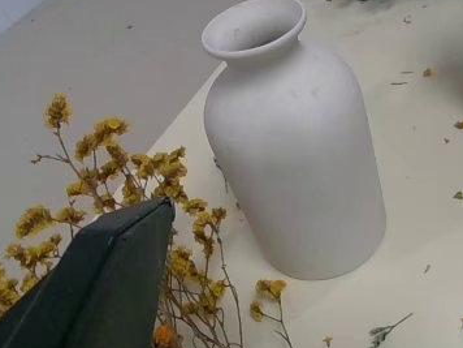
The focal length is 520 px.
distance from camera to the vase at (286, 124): 217 mm
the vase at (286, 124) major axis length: 145 mm
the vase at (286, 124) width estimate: 73 mm
